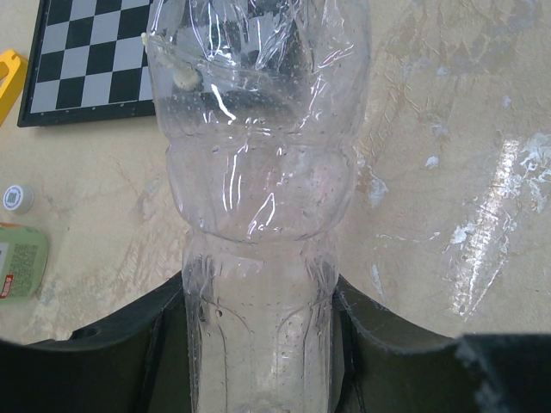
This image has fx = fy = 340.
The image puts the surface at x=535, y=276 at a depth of 22.8 cm.
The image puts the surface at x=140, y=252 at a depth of 32.0 cm.
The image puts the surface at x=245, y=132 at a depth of 8.0 cm.
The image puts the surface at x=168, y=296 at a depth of 9.7 cm.
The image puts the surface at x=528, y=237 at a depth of 23.3 cm.
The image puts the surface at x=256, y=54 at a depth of 8.1 cm.
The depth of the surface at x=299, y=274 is 8.5 cm.
